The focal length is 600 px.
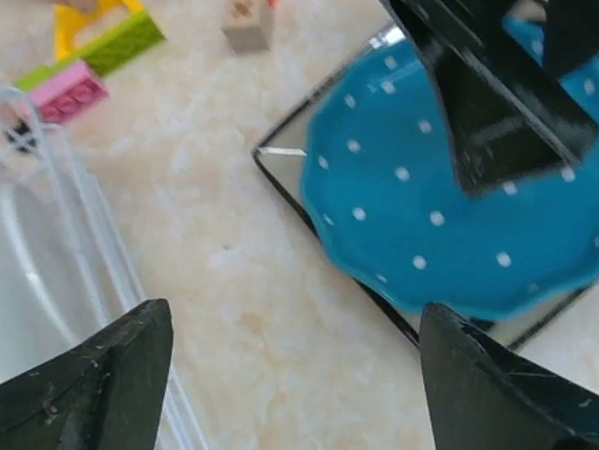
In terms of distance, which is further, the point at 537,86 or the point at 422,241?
the point at 422,241

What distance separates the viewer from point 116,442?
0.337ft

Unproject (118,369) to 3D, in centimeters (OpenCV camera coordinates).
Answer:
(-3.2, 2.6, 10.5)

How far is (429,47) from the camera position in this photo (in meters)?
0.215

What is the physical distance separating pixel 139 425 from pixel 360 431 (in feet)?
0.852

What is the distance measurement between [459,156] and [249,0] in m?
0.260

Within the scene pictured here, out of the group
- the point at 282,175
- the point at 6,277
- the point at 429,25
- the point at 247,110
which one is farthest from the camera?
the point at 247,110

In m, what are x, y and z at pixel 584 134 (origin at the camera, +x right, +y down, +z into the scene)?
(0.098, -0.031, 0.206)

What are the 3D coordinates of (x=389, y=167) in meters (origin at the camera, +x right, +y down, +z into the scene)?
(0.057, -0.036, 0.377)

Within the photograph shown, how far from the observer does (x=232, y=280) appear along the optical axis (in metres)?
0.410

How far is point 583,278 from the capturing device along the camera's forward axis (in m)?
0.307

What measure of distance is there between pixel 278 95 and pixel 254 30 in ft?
0.167

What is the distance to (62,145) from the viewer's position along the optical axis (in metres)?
0.487

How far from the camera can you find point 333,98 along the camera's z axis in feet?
1.288

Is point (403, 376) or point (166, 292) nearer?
point (403, 376)

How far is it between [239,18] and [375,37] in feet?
0.336

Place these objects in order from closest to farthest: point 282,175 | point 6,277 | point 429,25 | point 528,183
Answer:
point 429,25 < point 6,277 < point 528,183 < point 282,175

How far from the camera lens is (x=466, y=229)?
0.350 m

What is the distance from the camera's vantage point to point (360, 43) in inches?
17.60

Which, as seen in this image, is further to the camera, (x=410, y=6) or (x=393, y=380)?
(x=393, y=380)

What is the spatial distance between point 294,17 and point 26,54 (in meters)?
0.254

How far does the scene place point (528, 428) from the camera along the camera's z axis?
79 mm
